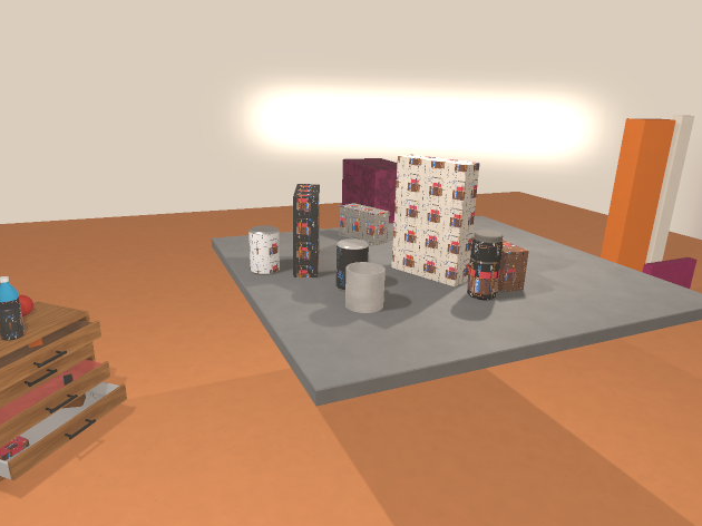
Looking through the camera, the jar seen at (485,264) is about 1.16 m away.
Measured from the camera, the mug seen at (364,286) is 1.09 m away.
The distance between the camera and the box seen at (435,217) comes out to 1.26 m.
